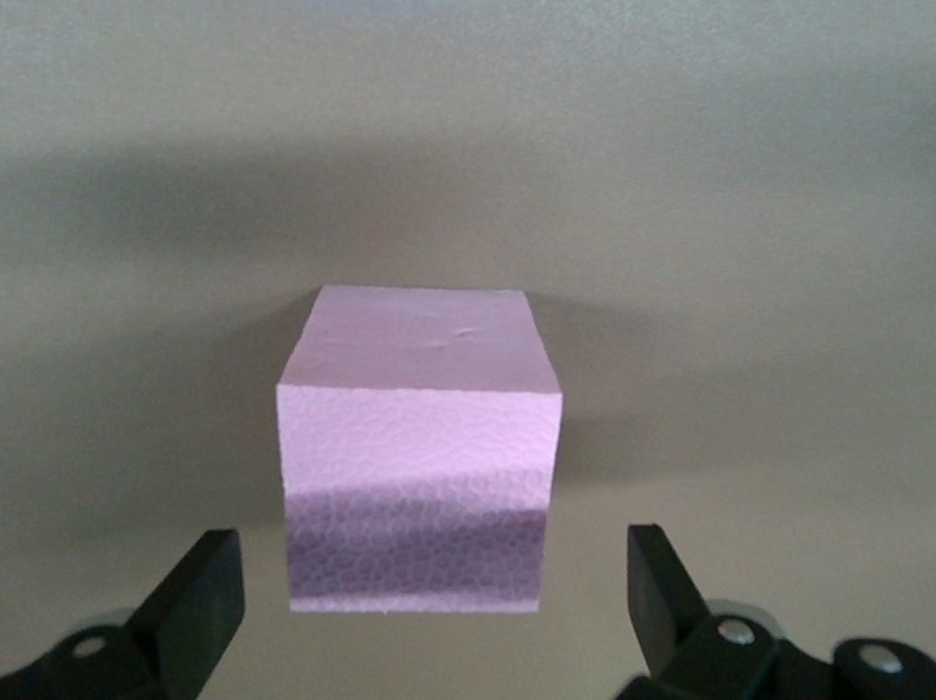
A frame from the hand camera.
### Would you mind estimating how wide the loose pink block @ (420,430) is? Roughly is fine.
~57 mm

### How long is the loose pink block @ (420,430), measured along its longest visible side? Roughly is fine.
~81 mm

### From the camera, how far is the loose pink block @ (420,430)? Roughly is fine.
~134 mm

